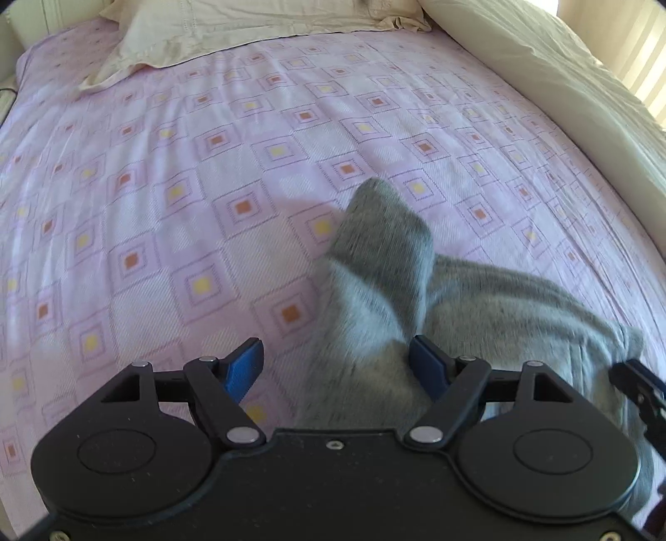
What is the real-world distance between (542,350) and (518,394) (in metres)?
0.11

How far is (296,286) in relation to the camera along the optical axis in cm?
18.6

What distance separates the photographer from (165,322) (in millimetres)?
163

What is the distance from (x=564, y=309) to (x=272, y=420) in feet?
0.65

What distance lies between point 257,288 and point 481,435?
0.494 feet

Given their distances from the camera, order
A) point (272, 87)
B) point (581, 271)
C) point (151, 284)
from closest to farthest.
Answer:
point (151, 284), point (581, 271), point (272, 87)

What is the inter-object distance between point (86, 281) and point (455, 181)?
0.30 metres

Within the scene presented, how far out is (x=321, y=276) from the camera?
6.76 inches

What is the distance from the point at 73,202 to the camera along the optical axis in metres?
0.19

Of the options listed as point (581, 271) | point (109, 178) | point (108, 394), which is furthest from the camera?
point (581, 271)

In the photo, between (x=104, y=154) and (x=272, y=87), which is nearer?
(x=104, y=154)

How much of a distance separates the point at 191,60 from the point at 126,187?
256 mm

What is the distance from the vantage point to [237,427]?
6.1cm

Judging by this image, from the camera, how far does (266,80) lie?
298 mm

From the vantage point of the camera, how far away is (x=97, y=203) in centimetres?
19.4

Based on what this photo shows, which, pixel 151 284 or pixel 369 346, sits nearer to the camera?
pixel 369 346

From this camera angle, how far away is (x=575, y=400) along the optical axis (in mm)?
63

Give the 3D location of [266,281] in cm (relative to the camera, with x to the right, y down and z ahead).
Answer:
(-4.2, 0.6, 18.4)

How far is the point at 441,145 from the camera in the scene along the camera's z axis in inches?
10.89

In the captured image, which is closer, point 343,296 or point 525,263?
point 343,296

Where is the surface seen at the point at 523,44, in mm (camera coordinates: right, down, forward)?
(349, -426, 382)

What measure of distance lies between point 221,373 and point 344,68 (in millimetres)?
382

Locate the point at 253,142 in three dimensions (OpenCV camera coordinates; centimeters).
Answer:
(-7.0, -10.9, 23.9)
